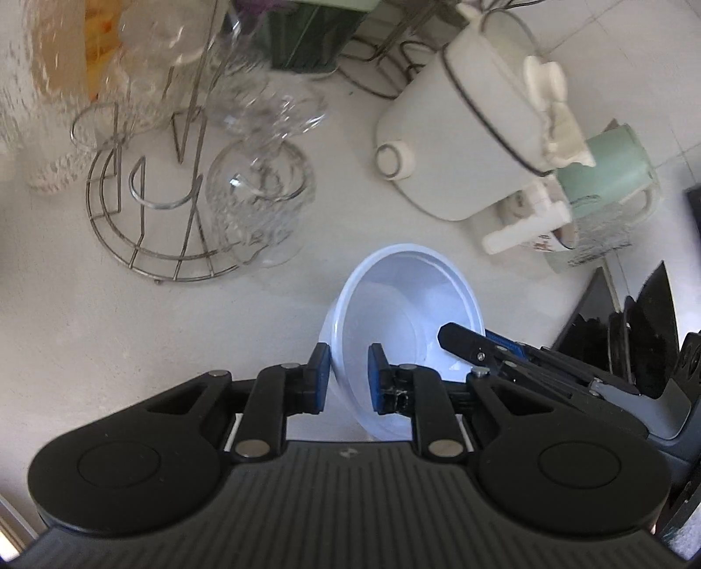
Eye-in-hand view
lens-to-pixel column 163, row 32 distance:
5.0 inches
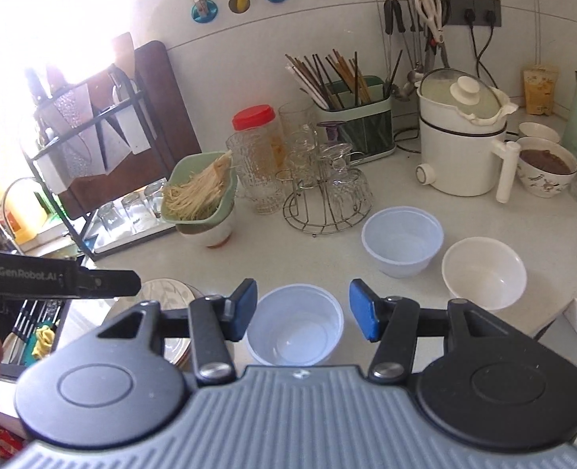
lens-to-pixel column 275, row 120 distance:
22.2 inches
